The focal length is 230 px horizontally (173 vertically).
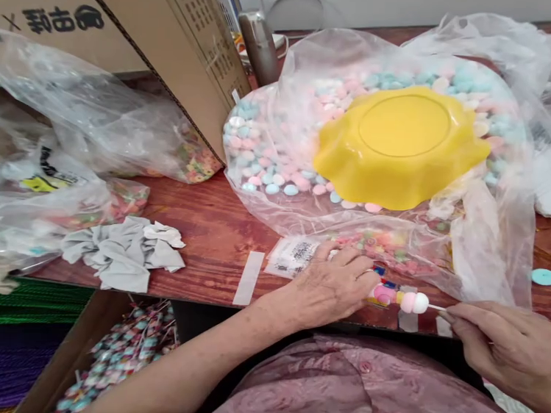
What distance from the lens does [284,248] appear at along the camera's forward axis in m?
0.359

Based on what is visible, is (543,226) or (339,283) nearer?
(339,283)

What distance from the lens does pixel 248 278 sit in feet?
1.134

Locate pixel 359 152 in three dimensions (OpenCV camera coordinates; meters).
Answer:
(0.114, -0.094, 0.305)

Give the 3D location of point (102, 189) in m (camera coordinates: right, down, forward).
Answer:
(-0.265, -0.031, 0.415)

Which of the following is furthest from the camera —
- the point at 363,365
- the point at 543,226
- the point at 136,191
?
the point at 136,191

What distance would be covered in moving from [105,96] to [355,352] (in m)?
0.537

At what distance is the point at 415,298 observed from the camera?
214 mm

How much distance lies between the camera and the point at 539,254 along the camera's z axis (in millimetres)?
267

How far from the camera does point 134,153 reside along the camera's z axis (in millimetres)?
400

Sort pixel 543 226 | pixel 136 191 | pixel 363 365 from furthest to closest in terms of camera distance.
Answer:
pixel 136 191
pixel 543 226
pixel 363 365

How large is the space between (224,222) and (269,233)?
0.288 feet

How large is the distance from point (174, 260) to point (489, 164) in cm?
52.2

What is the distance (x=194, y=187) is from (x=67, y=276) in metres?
0.282

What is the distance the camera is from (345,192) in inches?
14.10

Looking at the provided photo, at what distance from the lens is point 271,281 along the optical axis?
33.9 centimetres

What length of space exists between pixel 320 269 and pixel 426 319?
17.2 centimetres

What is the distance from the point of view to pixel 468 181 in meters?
0.282

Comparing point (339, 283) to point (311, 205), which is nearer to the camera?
point (339, 283)

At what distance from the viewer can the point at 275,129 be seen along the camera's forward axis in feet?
1.332

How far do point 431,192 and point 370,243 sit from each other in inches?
5.19

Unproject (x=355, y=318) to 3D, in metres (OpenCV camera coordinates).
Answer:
(0.106, 0.196, 0.275)

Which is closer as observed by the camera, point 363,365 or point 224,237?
point 363,365
